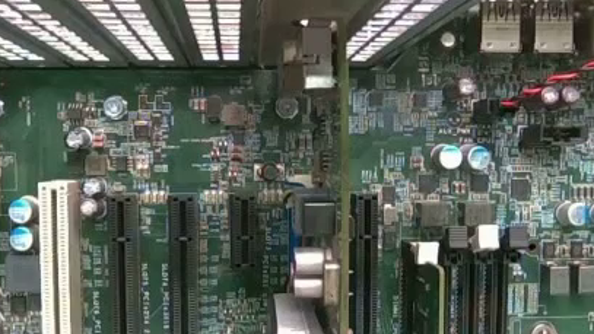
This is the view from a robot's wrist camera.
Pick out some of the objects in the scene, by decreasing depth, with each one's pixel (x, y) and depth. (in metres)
- blue capacitor: [477, 158], 0.195 m
- black PCI slot: [243, 206], 0.189 m
- blue capacitor: [21, 238], 0.188 m
- blue capacitor: [22, 210], 0.188 m

